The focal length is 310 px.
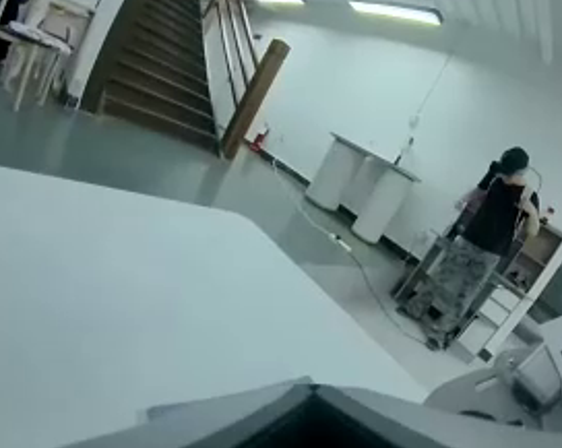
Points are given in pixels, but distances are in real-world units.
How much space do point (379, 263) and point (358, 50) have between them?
2863 mm

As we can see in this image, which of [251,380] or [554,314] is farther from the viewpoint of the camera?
[554,314]

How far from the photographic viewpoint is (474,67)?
2708 mm

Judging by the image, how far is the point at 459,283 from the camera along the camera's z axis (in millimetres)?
2119

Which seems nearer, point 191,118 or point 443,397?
point 443,397

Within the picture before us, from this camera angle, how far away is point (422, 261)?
245.7 centimetres

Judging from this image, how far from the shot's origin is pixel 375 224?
285.5 cm

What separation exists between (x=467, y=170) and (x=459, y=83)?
0.967 m

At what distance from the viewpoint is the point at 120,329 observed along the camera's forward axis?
0.766 ft

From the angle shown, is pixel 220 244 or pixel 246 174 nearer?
pixel 220 244

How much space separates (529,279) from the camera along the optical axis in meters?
2.074

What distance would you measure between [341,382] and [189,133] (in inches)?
117.88

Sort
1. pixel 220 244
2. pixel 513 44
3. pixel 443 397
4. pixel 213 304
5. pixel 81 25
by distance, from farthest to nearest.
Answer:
pixel 513 44
pixel 81 25
pixel 220 244
pixel 213 304
pixel 443 397

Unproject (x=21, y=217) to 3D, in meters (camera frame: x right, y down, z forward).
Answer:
(-0.272, -0.007, 0.281)

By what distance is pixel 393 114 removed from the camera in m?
3.282

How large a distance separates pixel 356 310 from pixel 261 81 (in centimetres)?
225.5

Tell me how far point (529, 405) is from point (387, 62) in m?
4.010

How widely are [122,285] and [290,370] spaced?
178 millimetres

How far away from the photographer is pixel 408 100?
3.176 metres

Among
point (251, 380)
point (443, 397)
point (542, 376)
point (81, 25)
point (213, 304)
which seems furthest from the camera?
point (81, 25)

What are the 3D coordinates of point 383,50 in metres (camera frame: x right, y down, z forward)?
(1.222, -2.148, 3.419)

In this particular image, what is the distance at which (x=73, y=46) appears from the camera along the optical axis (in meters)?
2.098

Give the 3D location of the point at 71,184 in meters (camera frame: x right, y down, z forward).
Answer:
(-0.285, -0.054, 0.386)
